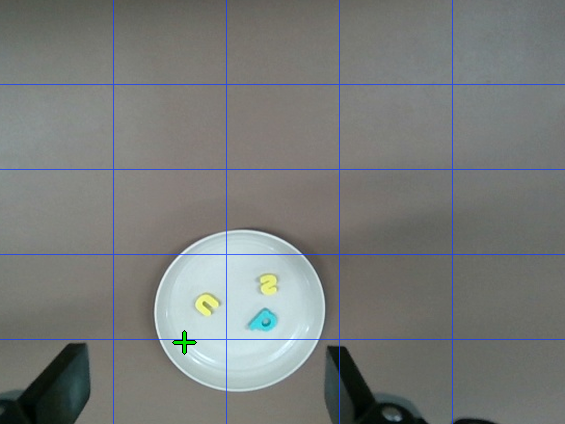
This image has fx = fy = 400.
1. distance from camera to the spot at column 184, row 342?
48.4 cm
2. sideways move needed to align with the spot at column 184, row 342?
left by 5.0 cm
